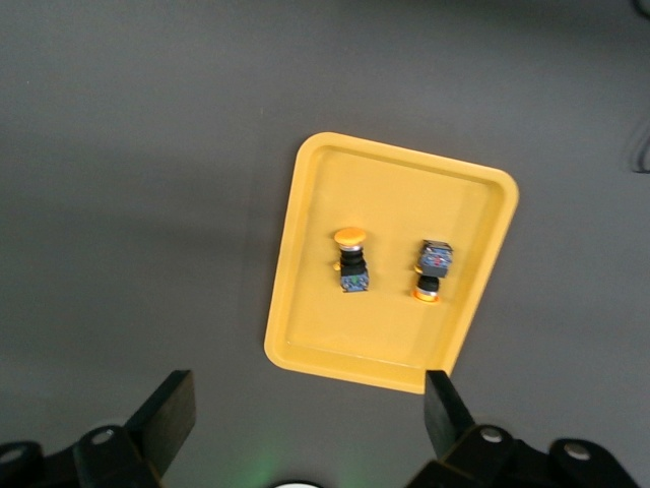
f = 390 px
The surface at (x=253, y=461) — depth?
roughly 66.6 centimeters
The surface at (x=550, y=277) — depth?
roughly 52.7 centimeters
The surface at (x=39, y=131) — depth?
roughly 48.4 centimeters
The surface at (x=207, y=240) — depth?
roughly 52.6 centimeters
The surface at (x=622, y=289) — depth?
roughly 52.9 centimeters
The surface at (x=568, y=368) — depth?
roughly 57.7 centimeters
